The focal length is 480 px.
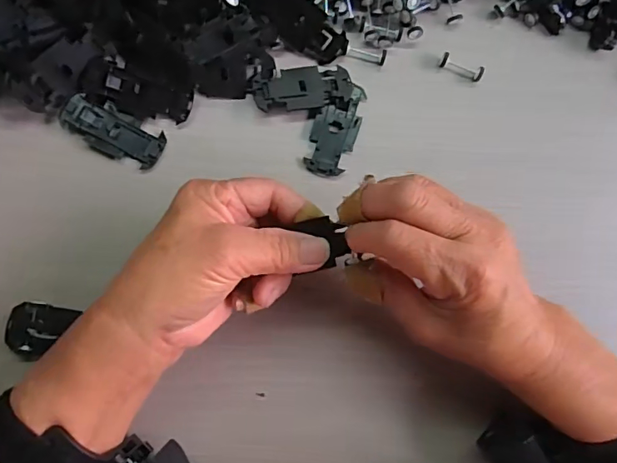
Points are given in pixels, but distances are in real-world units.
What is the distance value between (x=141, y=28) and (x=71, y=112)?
6.8 cm

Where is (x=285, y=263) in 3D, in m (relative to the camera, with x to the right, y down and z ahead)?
(-0.012, 0.016, 0.246)

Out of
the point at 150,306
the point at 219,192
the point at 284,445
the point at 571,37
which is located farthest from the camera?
the point at 571,37

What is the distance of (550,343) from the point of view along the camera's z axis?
0.806 feet

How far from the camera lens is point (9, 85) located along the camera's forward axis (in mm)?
284

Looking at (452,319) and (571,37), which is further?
(571,37)

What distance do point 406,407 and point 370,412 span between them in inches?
0.91

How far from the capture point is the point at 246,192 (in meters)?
0.256

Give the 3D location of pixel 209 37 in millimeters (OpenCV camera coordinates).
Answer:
(-62, -121, 302)

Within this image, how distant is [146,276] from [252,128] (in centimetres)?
13.7

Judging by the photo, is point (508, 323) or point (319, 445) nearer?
point (508, 323)

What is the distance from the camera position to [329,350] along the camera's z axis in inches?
12.27

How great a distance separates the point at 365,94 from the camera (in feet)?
1.077

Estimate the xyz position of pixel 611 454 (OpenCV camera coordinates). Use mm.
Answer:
(159, 117, 251)

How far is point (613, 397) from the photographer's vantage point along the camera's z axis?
0.819 feet

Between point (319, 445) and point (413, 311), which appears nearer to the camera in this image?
point (413, 311)

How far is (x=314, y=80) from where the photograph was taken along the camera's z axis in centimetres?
31.8

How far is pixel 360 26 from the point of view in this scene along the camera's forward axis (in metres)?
0.329

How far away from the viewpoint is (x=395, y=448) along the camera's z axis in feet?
0.998

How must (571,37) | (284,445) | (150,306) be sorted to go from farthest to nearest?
(571,37) → (284,445) → (150,306)

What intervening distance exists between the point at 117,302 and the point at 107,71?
0.155 meters

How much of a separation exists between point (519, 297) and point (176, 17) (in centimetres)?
25.6

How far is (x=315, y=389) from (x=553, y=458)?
145 millimetres
